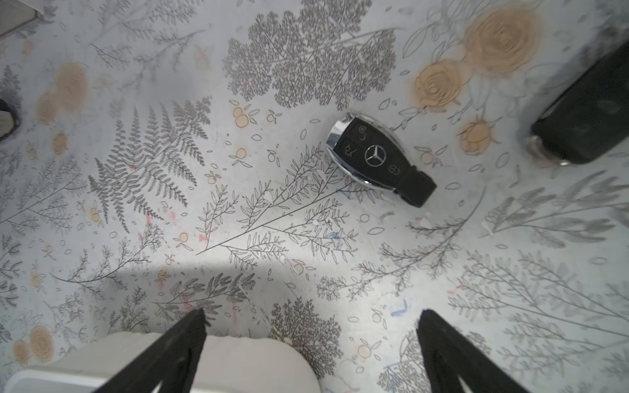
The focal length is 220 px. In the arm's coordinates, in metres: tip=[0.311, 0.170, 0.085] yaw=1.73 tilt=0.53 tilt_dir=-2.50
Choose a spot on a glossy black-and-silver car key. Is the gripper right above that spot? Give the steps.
Glossy black-and-silver car key: pixel (365, 149)
Going straight down, the gripper lands at: (337, 270)
Error right in the picture ≈ 0.020 m
Error up in the picture ≈ 0.079 m
Picture right, in the arm's axes = (cos(yaw), sin(yaw)) = (cos(1.73), sin(1.73)) = (-0.159, 0.987)
Picture up, in the arm's axes = (-sin(yaw), cos(yaw)) = (-0.987, -0.159)
Move = error right · picture right + error up · picture up = 0.020 · (-0.159, 0.987) + 0.079 · (-0.987, -0.159) = (-0.081, 0.007) m
Target = tip + move = (0.311, 0.170) + (-0.081, 0.007) = (0.230, 0.177) m
Length of the move = √((-0.081)² + 0.007²) = 0.081 m
Lined up (within 0.02 m)? 0.081 ≥ 0.02, so no
